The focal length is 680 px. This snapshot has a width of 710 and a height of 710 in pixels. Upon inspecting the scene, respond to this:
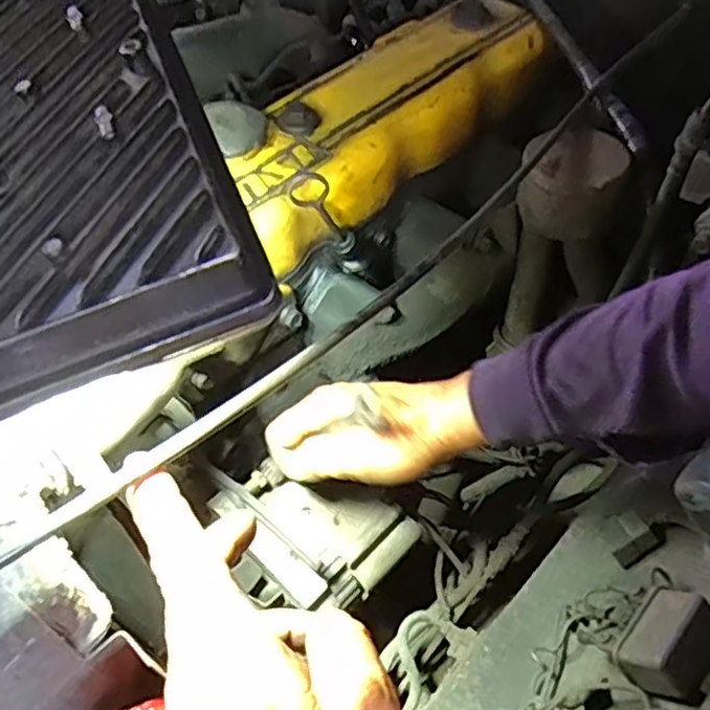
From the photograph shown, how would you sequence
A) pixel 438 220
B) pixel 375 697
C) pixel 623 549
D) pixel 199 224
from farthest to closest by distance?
pixel 438 220 → pixel 623 549 → pixel 375 697 → pixel 199 224

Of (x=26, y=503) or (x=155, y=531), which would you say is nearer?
(x=155, y=531)

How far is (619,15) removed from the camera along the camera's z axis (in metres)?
0.741

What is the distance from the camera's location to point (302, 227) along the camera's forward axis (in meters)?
0.561

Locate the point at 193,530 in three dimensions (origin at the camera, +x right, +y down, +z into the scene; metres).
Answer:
(-0.060, 0.066, 0.256)

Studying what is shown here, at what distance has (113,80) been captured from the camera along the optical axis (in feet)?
0.798

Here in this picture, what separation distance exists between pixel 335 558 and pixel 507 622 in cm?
13.0

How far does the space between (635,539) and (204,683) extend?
0.968 feet

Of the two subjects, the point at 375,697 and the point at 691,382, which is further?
the point at 691,382

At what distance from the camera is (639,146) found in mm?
556

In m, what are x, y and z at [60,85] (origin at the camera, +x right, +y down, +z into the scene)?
(-0.100, -0.092, 0.247)

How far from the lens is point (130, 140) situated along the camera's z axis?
22.2 centimetres

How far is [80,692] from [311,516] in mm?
213

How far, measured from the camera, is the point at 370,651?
0.791 ft

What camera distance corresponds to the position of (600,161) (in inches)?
20.88

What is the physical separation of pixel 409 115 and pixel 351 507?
0.336 m

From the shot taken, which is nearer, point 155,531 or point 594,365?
point 155,531

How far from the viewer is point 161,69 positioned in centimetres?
24.8

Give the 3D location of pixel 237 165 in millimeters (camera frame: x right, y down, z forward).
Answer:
(-91, -147, 554)

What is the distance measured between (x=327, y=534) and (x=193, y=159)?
0.347 meters

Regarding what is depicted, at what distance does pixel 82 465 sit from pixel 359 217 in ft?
1.159

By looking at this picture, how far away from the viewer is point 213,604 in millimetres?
243

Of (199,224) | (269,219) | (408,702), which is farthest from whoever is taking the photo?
(269,219)
